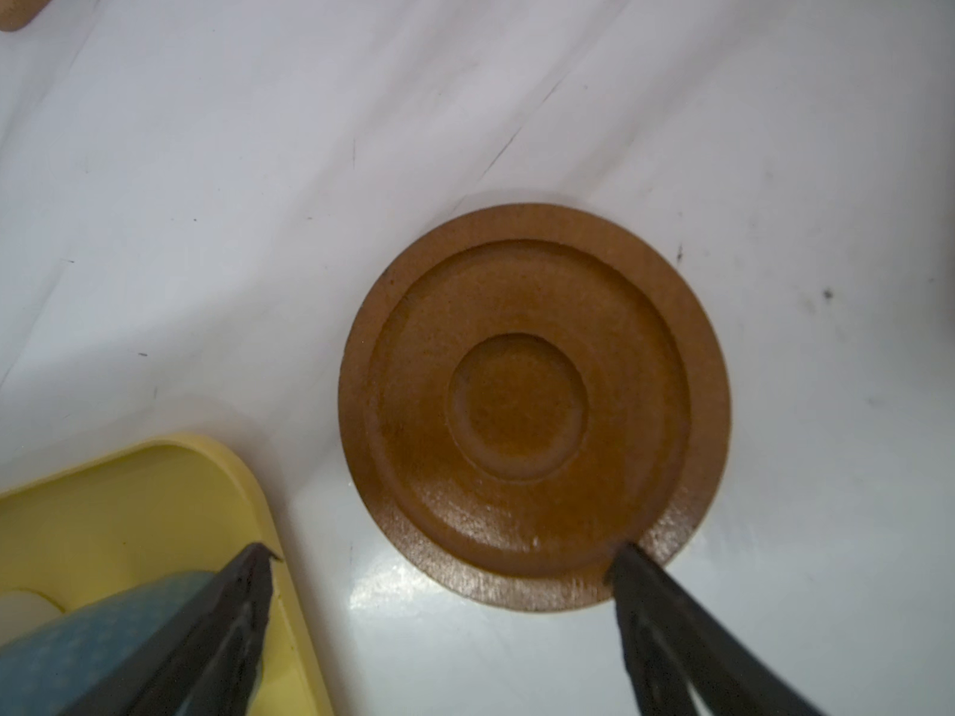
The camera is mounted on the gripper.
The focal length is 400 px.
**can u tell if the wooden disc is left or right of gripper**
Right

**Does the TCP fall short of the wooden disc after 2 cm along its heading?**
Yes

